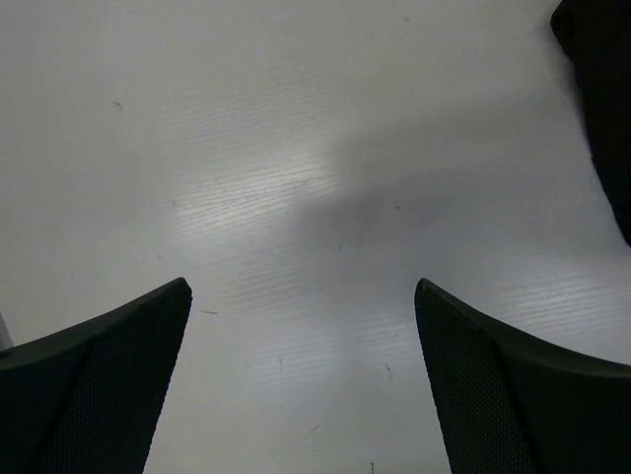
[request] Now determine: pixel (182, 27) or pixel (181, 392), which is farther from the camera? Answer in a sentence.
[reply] I think pixel (181, 392).
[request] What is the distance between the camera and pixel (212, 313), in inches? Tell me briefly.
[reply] Close to 12.0 inches.
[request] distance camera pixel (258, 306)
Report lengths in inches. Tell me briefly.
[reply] Estimated at 11.8 inches.
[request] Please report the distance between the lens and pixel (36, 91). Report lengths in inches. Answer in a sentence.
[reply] It's 11.3 inches away.
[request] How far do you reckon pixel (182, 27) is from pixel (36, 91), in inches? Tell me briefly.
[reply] About 4.8 inches.
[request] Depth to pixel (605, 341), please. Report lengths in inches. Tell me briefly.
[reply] Looks like 11.2 inches.
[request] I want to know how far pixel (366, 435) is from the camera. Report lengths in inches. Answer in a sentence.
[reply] I'd say 12.3 inches.
